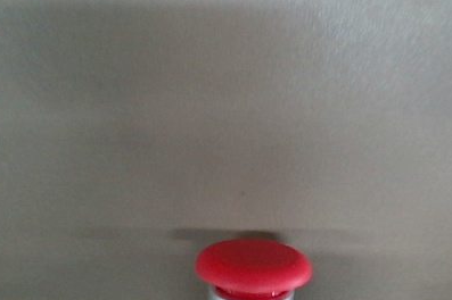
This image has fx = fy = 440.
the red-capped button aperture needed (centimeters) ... 3.6
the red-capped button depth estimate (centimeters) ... 13.5
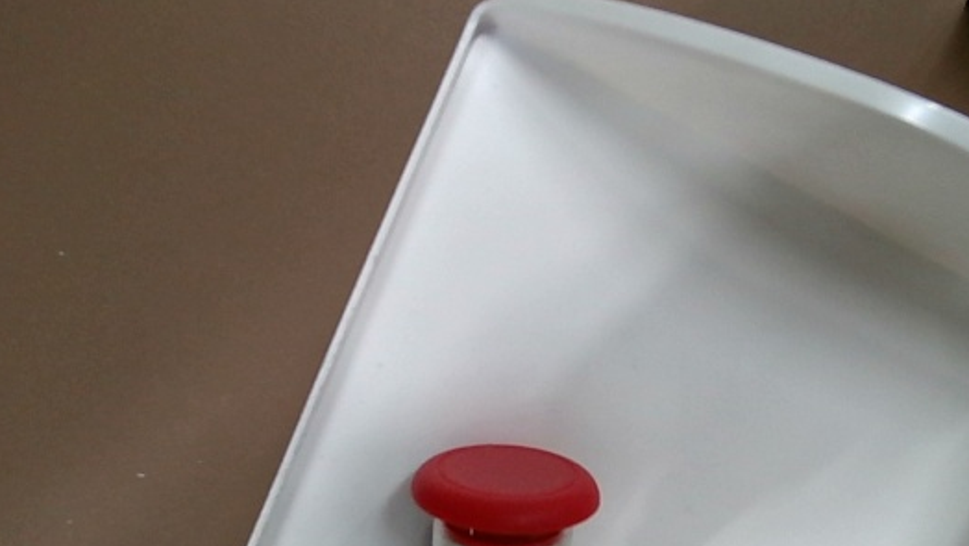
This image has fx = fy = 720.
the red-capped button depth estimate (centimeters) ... 13.6
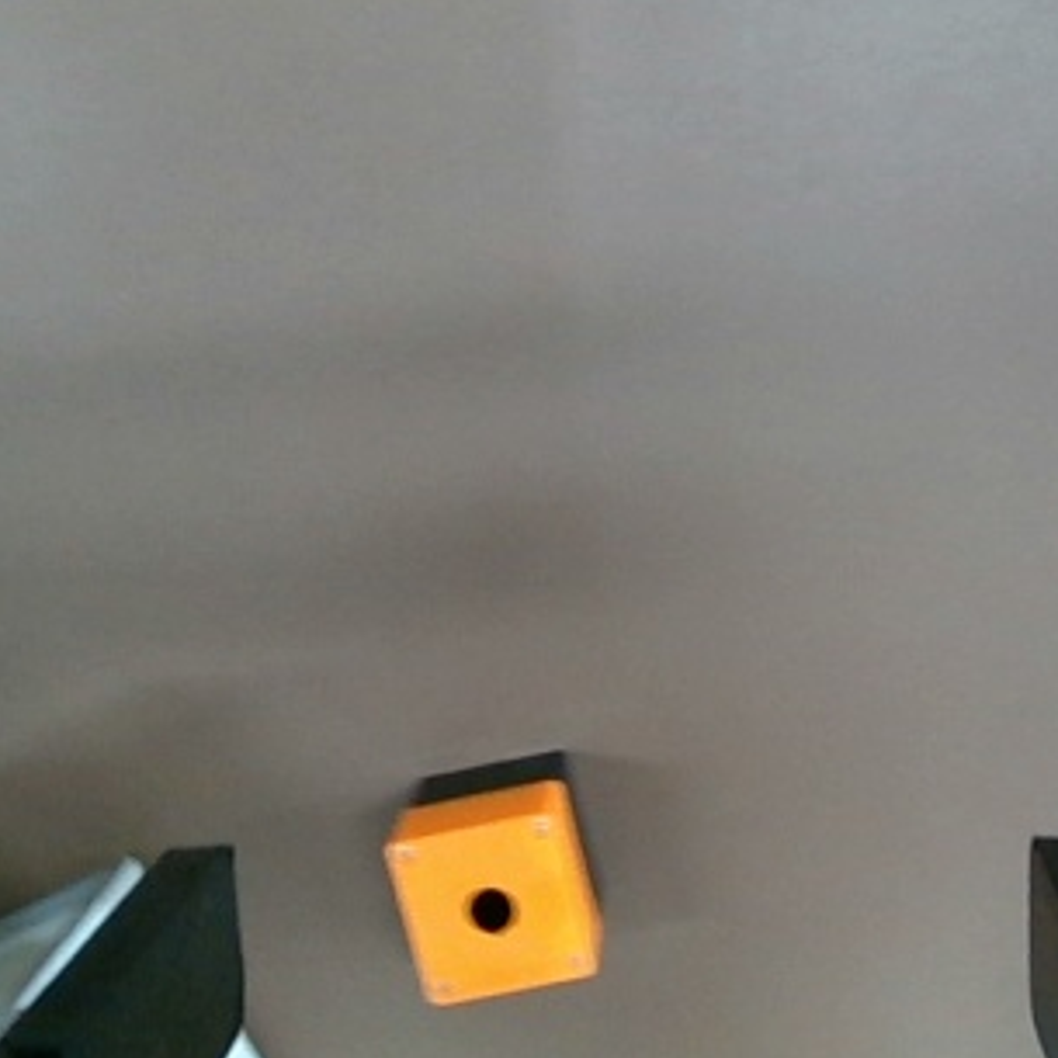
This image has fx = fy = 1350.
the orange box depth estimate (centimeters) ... 56.6
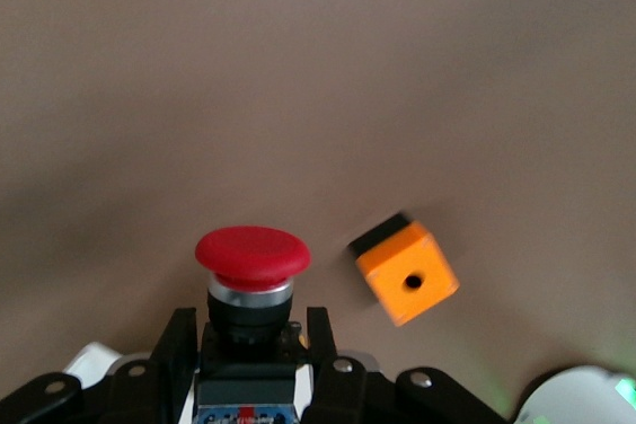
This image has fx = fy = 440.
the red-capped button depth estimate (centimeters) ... 13.4
